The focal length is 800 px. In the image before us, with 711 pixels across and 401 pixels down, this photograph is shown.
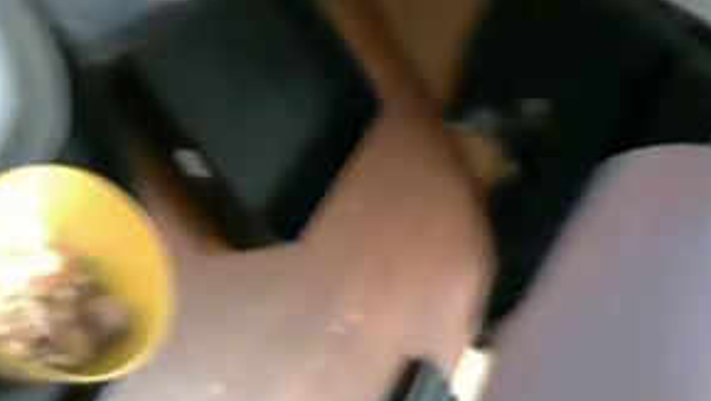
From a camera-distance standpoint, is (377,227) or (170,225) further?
(377,227)

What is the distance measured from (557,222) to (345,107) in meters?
0.649

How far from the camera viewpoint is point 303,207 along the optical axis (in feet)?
2.254

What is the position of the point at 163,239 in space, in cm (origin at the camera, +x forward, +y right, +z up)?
(57.5, -12.8, -2.7)

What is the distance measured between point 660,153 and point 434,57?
2.667ft

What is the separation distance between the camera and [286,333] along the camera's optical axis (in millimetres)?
633

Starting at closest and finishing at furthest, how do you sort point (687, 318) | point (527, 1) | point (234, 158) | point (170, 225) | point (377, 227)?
point (687, 318) < point (527, 1) < point (170, 225) < point (234, 158) < point (377, 227)

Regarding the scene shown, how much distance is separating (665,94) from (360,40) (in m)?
0.733

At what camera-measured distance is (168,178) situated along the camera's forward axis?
59.9 cm

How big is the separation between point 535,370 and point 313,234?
0.580m

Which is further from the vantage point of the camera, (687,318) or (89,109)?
(89,109)

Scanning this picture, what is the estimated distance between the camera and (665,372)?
0.121 meters

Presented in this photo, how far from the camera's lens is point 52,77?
52.4 cm

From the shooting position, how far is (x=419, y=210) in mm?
869

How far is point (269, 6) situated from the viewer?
0.769 metres

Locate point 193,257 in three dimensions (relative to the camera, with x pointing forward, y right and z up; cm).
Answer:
(58.9, -11.2, -4.0)

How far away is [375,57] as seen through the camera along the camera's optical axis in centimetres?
90.4

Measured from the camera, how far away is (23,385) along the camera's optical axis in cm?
45.5

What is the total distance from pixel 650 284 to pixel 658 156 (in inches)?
1.32

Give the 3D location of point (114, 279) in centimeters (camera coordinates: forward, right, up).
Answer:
(49.5, -13.9, -4.7)

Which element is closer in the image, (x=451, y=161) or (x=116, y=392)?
(x=116, y=392)

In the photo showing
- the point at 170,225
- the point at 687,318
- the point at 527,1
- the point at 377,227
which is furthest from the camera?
the point at 377,227

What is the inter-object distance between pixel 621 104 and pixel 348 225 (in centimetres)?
58.2
